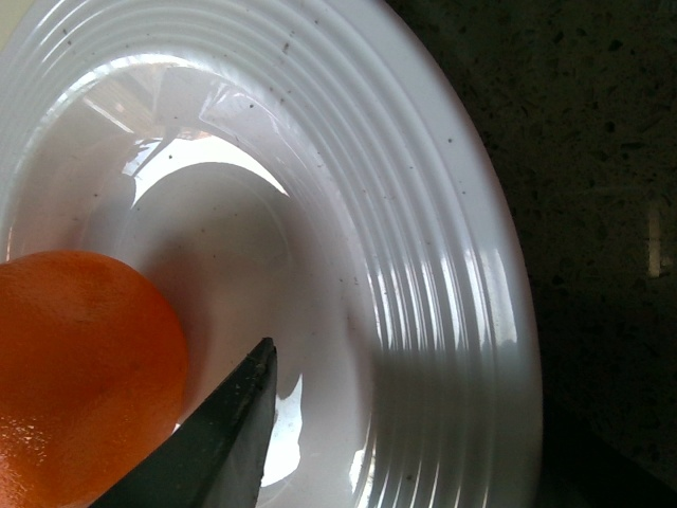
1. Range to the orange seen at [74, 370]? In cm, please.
10.0 centimetres
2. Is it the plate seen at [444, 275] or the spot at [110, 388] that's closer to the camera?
The plate seen at [444, 275]
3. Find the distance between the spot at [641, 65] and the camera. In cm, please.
7.9 centimetres
